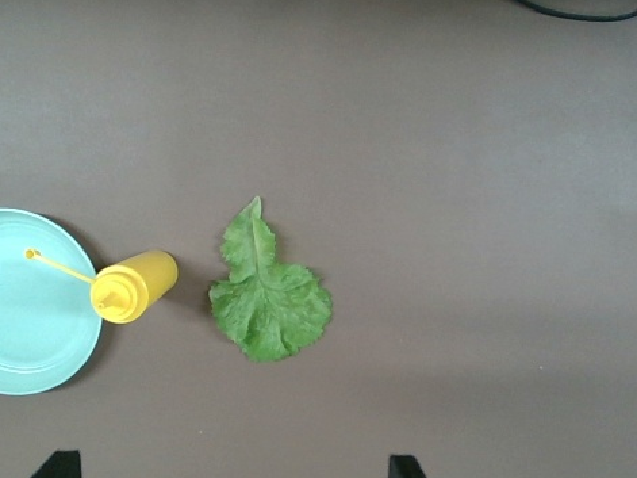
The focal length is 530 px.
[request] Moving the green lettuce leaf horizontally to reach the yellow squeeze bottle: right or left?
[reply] Left.
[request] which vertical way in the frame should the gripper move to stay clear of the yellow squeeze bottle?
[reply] Down.
